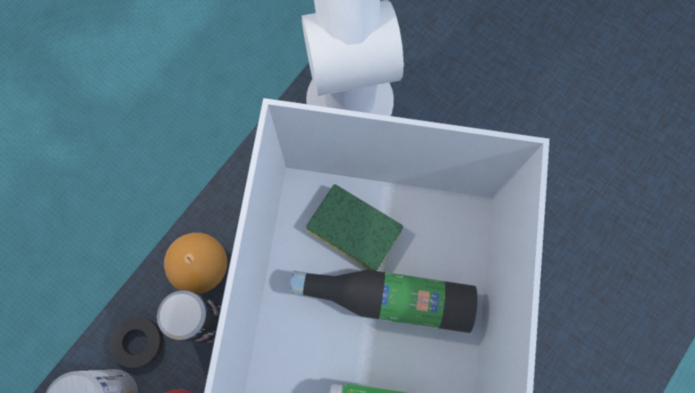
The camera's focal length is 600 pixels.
* **nearer item, pixel (x=391, y=233) vs the can at (x=188, y=317):** The can at (x=188, y=317).
* **far object the bottle at (x=394, y=297) vs pixel (x=506, y=126):** Pixel (x=506, y=126).
* **lens-to-pixel (x=411, y=169) distance:** 77 centimetres.
* **the sponge at (x=354, y=228) distance to camera:** 79 centimetres.
* **camera-to-pixel (x=339, y=274) distance:** 80 centimetres.
* **pixel (x=219, y=180) distance from viewpoint:** 84 centimetres.
* **pixel (x=136, y=296) range from camera:** 80 centimetres.
* **pixel (x=667, y=85) depth:** 88 centimetres.
